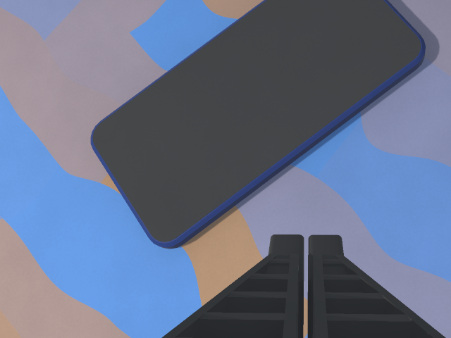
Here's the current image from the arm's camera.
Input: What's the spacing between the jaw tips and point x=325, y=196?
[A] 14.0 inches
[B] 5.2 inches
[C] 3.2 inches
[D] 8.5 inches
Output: B
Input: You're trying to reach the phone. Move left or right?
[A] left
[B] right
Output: A
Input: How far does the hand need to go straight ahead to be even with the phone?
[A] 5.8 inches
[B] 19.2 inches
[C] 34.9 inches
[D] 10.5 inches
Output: A
